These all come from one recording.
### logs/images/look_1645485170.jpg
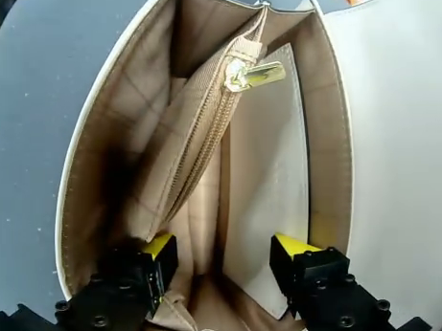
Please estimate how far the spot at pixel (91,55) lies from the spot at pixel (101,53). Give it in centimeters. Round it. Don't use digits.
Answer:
One centimetre.
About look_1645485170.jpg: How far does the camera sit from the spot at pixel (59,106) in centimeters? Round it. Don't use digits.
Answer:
Twelve centimetres.
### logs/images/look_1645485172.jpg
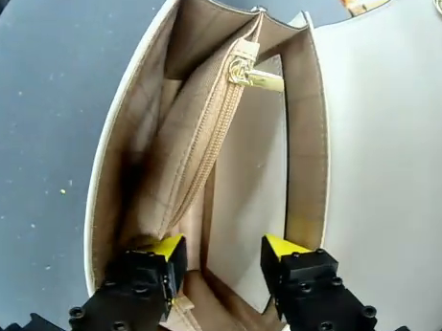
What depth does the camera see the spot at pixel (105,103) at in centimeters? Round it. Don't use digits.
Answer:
Fourteen centimetres.
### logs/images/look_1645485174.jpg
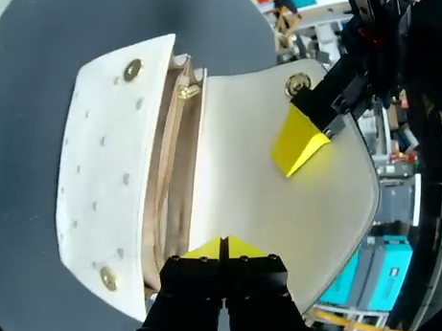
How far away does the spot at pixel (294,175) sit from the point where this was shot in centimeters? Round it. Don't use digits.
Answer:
Twelve centimetres.
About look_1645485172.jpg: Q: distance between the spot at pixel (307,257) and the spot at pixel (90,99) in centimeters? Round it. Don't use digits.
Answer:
Eighteen centimetres.
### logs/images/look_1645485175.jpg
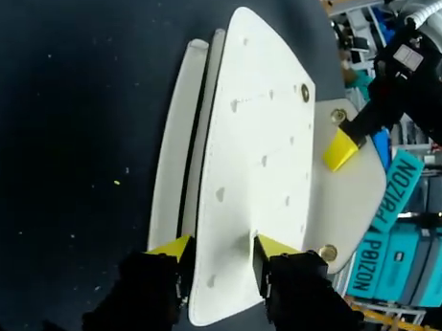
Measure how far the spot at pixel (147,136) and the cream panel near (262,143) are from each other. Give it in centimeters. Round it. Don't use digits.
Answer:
Seven centimetres.
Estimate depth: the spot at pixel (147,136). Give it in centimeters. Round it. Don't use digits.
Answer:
Thirteen centimetres.
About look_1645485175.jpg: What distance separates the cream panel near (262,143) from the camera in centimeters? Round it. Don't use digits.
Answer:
Thirteen centimetres.
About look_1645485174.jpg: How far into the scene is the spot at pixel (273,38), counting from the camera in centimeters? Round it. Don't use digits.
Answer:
Sixty-four centimetres.
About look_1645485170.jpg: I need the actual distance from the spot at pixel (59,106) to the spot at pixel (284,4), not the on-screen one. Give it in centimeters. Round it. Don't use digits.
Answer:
Thirty-three centimetres.
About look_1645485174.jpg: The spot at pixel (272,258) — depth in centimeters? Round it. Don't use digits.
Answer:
Eight centimetres.
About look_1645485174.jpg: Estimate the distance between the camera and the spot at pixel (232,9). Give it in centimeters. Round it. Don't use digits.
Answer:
Forty-three centimetres.
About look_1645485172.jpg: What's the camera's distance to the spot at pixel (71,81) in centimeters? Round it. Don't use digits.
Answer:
Twelve centimetres.
